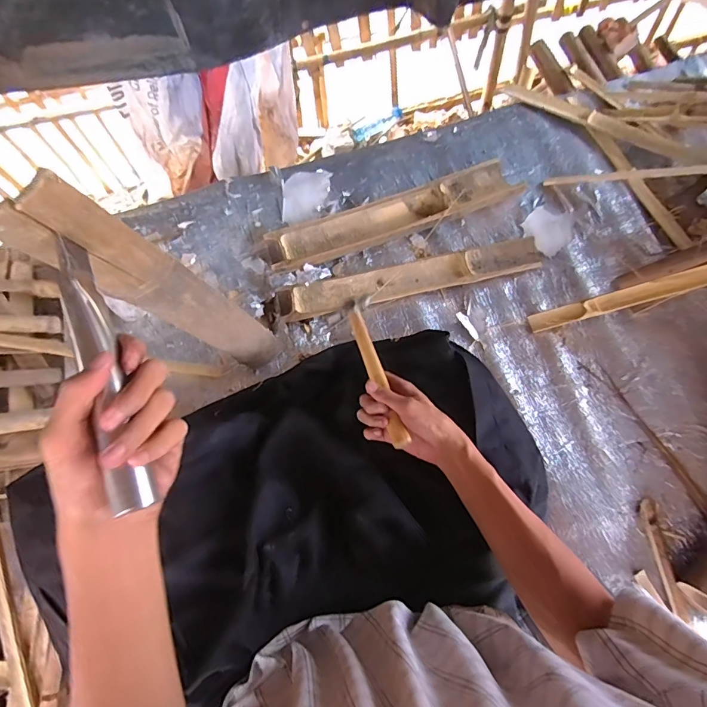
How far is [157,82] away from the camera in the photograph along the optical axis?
3.871 feet

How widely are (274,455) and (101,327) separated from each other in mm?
356

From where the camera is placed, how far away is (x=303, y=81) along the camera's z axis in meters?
1.475

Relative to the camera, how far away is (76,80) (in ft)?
3.660

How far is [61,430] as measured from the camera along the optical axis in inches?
11.22

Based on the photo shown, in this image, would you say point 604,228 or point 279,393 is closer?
point 279,393

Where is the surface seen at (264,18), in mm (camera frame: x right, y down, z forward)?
(-225, -845, 1079)

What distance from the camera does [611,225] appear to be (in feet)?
2.788

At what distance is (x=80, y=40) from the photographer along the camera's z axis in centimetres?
100.0

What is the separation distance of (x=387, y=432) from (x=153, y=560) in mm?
312

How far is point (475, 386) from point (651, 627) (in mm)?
314

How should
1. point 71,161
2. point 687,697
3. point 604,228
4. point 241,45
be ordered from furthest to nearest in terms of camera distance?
1. point 71,161
2. point 241,45
3. point 604,228
4. point 687,697

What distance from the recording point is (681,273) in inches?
27.32

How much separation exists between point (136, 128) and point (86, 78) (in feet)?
0.637

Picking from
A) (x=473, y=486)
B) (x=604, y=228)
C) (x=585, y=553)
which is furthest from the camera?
(x=604, y=228)

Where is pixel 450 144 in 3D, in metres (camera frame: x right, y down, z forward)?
(0.217, -0.467, 0.958)

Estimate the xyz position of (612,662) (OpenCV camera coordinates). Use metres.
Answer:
(0.219, 0.261, 0.361)

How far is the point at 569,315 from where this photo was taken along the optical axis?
76.9cm

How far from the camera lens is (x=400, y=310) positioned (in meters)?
0.820

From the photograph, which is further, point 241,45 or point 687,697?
point 241,45

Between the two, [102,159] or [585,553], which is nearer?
[585,553]

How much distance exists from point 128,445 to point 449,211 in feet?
2.386

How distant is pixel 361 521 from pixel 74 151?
5.454 ft
